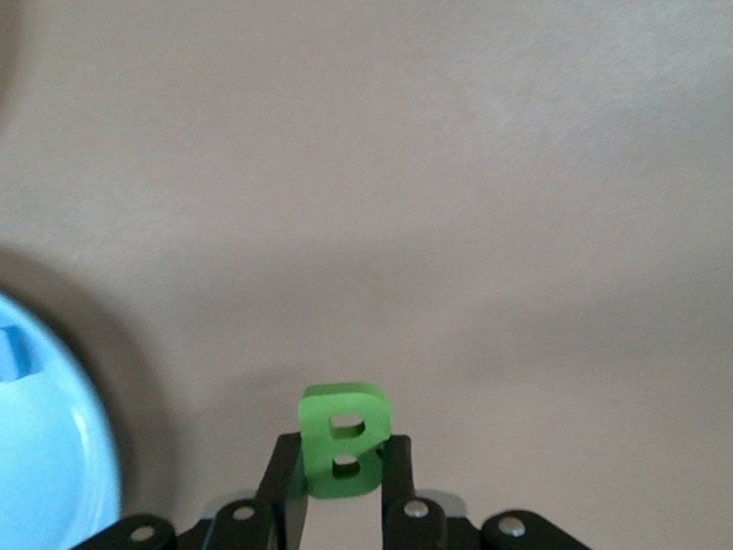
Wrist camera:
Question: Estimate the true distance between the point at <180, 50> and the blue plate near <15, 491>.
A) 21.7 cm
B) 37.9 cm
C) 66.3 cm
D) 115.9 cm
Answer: A

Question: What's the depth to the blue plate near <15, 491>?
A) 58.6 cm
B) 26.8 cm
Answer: B

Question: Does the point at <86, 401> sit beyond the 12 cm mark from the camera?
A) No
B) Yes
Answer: B

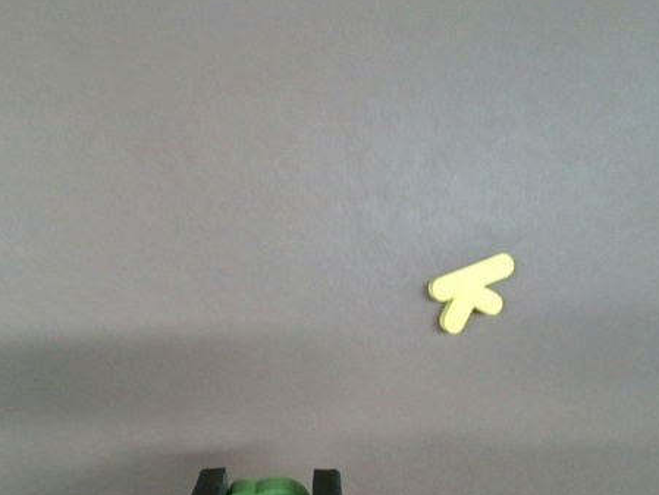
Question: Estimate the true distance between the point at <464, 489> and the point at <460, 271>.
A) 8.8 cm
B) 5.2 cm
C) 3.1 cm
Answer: A

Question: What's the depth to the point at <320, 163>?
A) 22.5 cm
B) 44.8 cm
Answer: A

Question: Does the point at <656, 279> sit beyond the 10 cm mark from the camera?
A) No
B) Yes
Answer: B

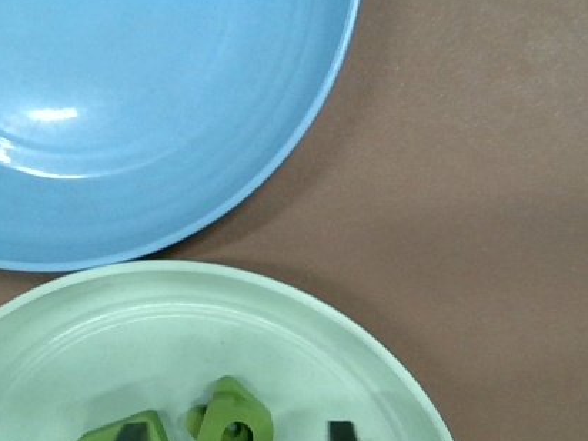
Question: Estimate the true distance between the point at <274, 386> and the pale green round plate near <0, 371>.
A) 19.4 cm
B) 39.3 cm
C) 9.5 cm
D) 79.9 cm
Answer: C

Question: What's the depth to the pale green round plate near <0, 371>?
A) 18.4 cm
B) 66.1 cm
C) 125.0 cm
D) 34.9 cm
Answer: A

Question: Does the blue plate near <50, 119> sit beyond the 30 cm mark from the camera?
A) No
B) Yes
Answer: A

